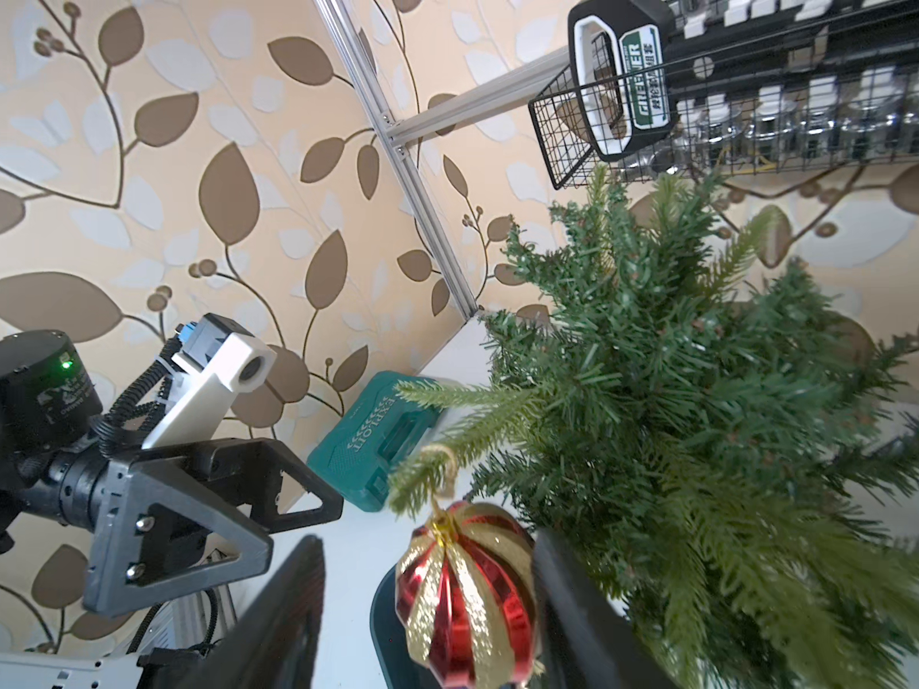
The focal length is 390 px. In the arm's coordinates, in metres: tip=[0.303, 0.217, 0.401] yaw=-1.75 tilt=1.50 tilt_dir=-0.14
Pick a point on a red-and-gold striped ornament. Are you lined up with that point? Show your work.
Red-and-gold striped ornament: pixel (467, 589)
Where the gripper would land, going straight down: (516, 681)
Error right in the image: about -0.007 m
Error up in the image: about 0.019 m
Image right, in the arm's axes = (cos(yaw), sin(yaw)) = (cos(-1.75), sin(-1.75)) = (-0.178, -0.984)
Image up, in the arm's axes = (-sin(yaw), cos(yaw)) = (0.984, -0.178)
Move = error right * image right + error up * image up = -0.007 * (-0.178, -0.984) + 0.019 * (0.984, -0.178) = (0.020, 0.004) m
Target = tip + move = (0.303, 0.217) + (0.020, 0.004) = (0.323, 0.221) m
Length of the move = sqrt(0.020^2 + 0.004^2) = 0.02040 m
Lined up (within 0.02 m)? 0.02040 >= 0.02, so no
